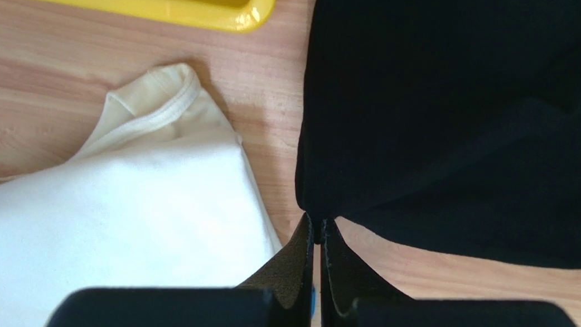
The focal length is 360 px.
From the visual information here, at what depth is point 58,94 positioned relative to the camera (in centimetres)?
26.6

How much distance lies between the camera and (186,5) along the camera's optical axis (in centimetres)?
18.4

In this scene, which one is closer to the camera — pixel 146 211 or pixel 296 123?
pixel 146 211

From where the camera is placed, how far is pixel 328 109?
0.834ft

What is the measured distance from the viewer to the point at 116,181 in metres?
0.225

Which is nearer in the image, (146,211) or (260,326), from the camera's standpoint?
(260,326)

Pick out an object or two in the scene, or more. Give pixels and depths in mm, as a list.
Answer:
- cream t-shirt (117, 214): 232 mm
- yellow bin (243, 9): 184 mm

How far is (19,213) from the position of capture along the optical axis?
231 mm

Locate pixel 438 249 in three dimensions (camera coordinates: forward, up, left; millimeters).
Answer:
(291, -72, -124)

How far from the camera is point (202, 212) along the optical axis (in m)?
0.237

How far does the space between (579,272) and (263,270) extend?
1.226ft

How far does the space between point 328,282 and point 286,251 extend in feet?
0.075

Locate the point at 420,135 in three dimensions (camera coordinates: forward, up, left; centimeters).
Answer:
(24.9, 1.9, -9.2)

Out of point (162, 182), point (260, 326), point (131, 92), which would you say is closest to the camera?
point (260, 326)

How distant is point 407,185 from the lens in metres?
0.256

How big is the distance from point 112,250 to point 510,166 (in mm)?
286

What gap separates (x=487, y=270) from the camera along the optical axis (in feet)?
1.049

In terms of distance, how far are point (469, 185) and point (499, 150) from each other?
0.109 ft
